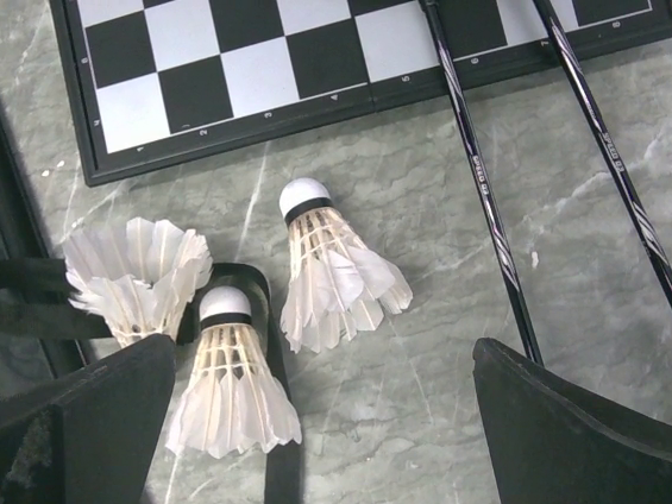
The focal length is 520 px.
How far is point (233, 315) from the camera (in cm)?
25.9
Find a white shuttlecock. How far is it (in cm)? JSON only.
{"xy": [343, 279], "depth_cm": 22.8}
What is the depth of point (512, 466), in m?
0.11
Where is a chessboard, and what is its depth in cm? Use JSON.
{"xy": [202, 77], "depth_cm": 27.1}
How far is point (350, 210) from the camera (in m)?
0.28
